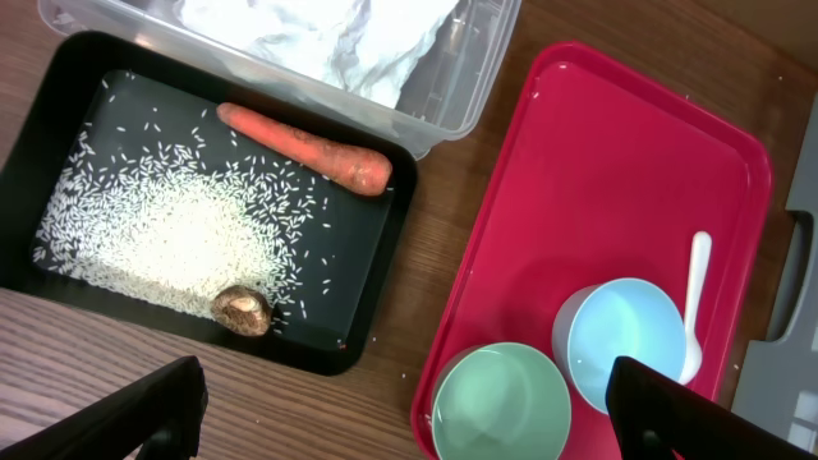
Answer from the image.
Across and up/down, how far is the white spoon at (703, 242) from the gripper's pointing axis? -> 30.4 cm to the right and 12.5 cm down
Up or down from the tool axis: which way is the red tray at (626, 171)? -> down
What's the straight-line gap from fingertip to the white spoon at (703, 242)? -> 44.9 cm
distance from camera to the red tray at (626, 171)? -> 41.6 cm
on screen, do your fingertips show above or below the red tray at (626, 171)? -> below
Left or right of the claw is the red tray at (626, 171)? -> right
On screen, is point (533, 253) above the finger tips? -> yes
